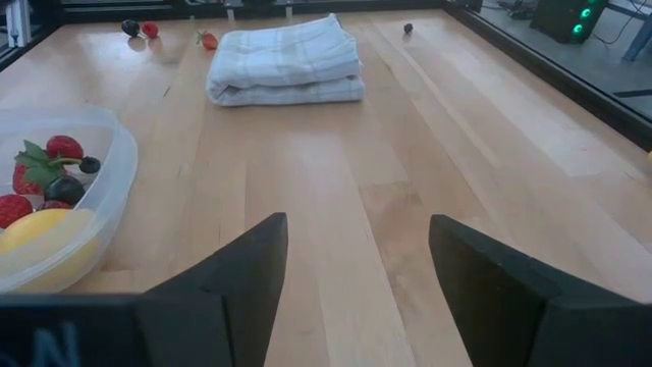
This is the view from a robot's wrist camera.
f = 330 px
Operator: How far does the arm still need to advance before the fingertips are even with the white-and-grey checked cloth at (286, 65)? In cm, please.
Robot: 28.3 centimeters
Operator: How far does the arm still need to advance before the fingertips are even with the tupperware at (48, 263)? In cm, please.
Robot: 5.1 centimeters
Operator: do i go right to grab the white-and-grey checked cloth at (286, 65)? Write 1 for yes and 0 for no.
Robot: 0
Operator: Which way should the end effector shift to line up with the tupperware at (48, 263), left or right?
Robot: left
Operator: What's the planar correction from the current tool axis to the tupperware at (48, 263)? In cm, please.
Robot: left 15.6 centimeters; down 4.5 centimeters
